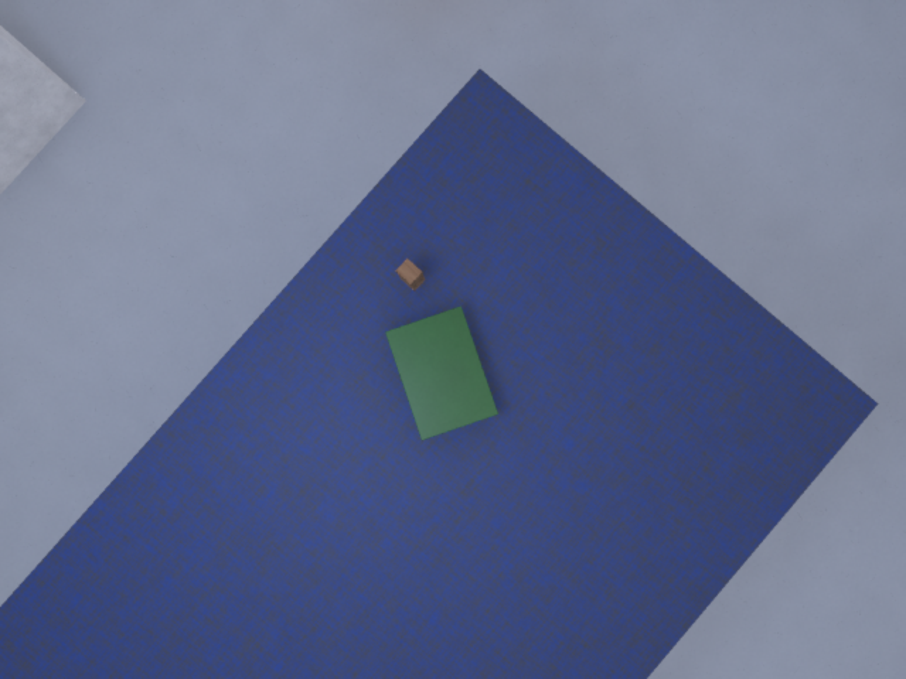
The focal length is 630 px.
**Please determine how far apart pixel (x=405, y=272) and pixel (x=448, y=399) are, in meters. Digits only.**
0.203

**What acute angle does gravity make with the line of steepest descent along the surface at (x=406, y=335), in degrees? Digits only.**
90

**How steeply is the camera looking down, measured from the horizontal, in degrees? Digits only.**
87

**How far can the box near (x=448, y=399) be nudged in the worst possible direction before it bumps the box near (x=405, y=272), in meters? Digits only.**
0.050

